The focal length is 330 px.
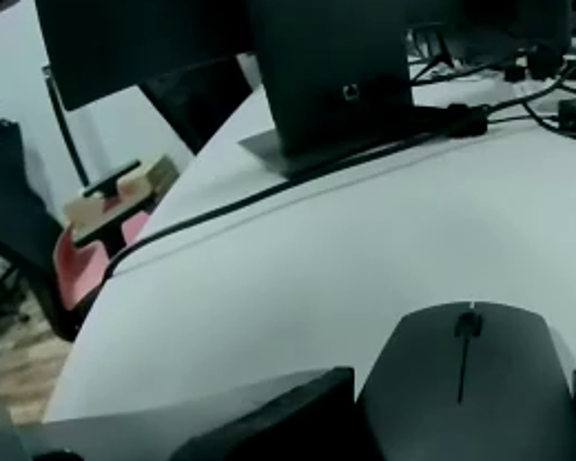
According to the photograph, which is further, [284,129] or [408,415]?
[284,129]

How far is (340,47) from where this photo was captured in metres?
0.32

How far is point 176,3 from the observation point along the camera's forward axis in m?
0.32

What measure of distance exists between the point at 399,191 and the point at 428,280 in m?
0.10

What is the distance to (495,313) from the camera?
0.09 metres

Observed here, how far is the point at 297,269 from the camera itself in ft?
0.62

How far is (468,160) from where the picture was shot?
0.786 ft

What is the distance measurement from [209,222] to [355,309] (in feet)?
0.57

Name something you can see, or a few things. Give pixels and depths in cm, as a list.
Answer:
- black mouse [472, 446]: 6.3 cm

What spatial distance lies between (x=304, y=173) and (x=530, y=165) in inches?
7.69

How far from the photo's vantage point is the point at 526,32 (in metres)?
0.42

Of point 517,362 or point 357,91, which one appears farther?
point 357,91

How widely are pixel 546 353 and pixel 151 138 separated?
2.59 metres

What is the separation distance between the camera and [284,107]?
0.33m

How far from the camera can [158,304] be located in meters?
0.21

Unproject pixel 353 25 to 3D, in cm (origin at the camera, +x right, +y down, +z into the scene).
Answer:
(5.2, -21.2, 31.4)

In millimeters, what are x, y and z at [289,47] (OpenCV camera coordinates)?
(-10, -172, 309)

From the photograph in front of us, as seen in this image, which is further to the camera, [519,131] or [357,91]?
[357,91]
